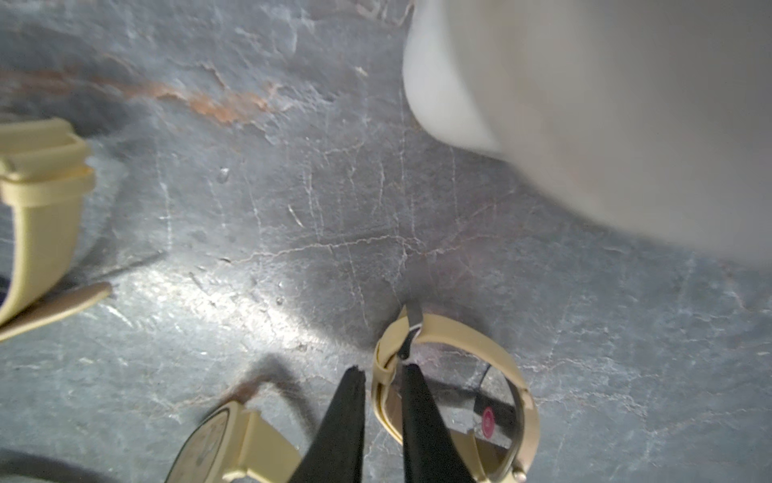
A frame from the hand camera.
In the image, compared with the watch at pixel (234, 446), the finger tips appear higher.
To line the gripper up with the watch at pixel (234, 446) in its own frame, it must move 11 mm down.
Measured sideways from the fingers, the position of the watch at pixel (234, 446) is 49 mm left.
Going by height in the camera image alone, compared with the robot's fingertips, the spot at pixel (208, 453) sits lower.
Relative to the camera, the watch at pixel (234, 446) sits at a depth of 90 mm.
